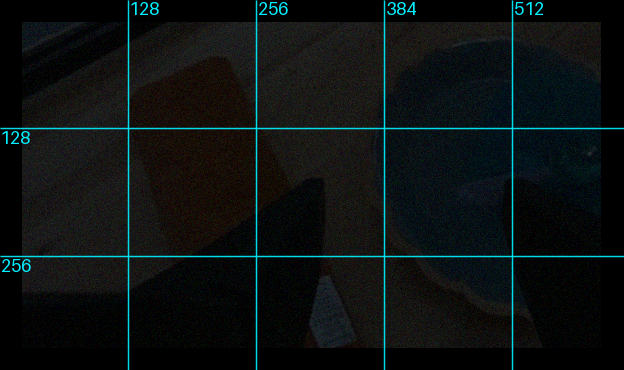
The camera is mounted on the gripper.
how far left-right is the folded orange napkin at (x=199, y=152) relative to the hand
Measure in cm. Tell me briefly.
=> It comes to 12.8 cm to the left.
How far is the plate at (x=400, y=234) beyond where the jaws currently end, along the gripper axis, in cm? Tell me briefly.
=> Approx. 15.8 cm.
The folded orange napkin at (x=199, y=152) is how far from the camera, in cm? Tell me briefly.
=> Around 29.9 cm.
